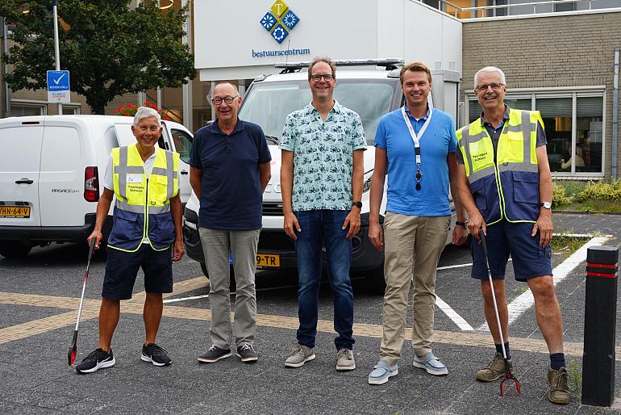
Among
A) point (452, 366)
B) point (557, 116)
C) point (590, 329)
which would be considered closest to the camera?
point (590, 329)

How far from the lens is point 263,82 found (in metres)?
9.09

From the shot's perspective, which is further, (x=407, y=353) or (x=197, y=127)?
(x=197, y=127)

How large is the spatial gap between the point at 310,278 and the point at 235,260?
602 mm

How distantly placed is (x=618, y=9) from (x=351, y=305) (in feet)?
53.5

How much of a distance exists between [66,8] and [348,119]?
21860 millimetres

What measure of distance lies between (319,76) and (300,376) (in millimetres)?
1994

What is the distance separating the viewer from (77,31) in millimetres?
25984

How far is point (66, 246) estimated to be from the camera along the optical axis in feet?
41.5

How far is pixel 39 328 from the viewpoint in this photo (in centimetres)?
696

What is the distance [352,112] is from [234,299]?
3.06m

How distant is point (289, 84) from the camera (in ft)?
29.2

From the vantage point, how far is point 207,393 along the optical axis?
5074 millimetres

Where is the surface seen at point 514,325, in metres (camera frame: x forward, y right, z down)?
(6.79, 1.68, 0.98)

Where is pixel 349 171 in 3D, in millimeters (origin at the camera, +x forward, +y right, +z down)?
(5633, 268, -246)

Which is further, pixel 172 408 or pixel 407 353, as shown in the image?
pixel 407 353

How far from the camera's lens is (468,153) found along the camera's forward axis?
519cm

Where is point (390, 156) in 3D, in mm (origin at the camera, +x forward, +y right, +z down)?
(5344, 522, -333)

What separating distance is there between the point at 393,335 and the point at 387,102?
361 cm

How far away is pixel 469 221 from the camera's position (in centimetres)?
514

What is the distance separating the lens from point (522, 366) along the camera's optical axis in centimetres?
552

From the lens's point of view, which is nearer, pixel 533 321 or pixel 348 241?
pixel 348 241

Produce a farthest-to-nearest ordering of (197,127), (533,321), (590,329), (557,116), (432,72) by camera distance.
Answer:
(197,127)
(557,116)
(432,72)
(533,321)
(590,329)
